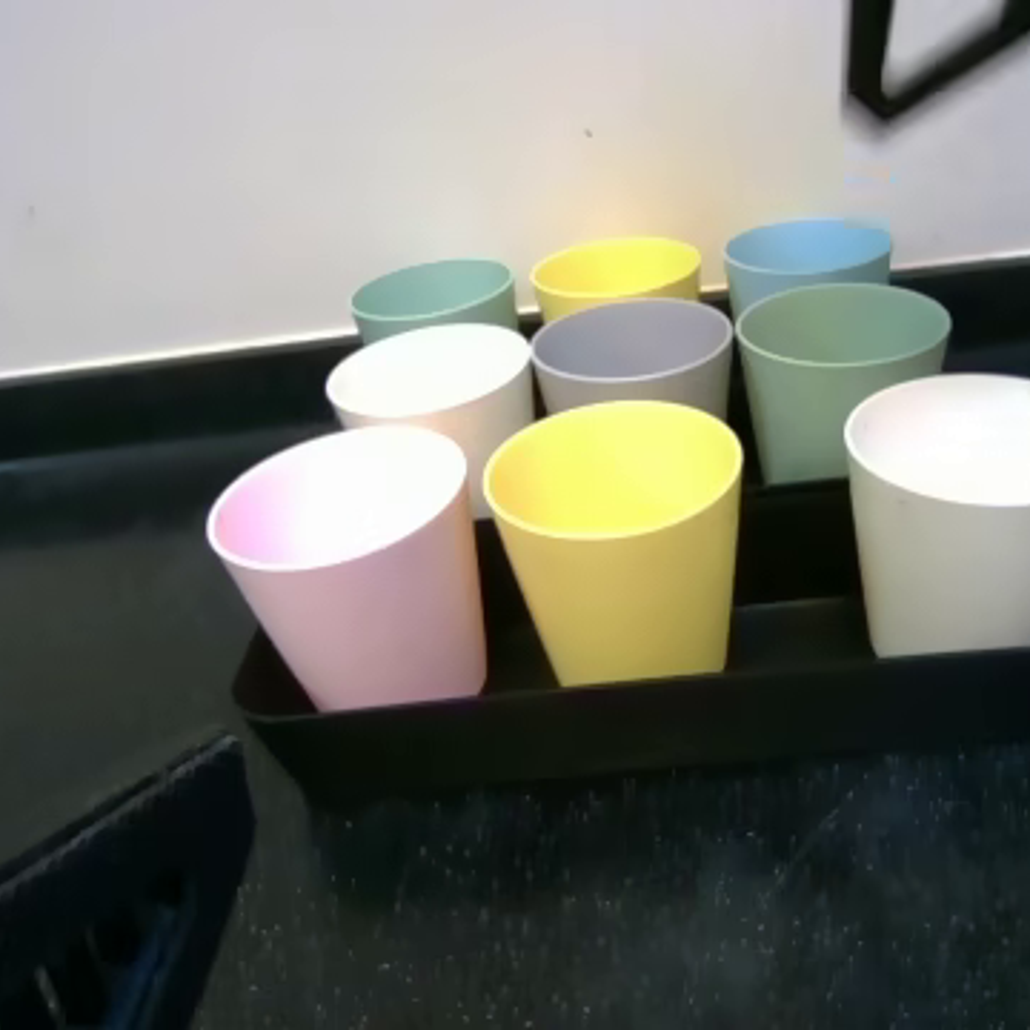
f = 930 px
**Which side should I shove the black tray at (805, 699) from, left or right, so it slides out of the frame across the closer side edge?**
left

**After a 180-degree roll of the camera about its lens axis, is the yellow cup at (613, 490) pictured to the left or right of the pink cup at (339, 519)?**
left

**After swapping the positions of the pink cup at (339, 519) and the grey plastic cup at (639, 347) in an editor, which side of the pink cup at (339, 519) is the grey plastic cup at (639, 347) on, left or right?**
left

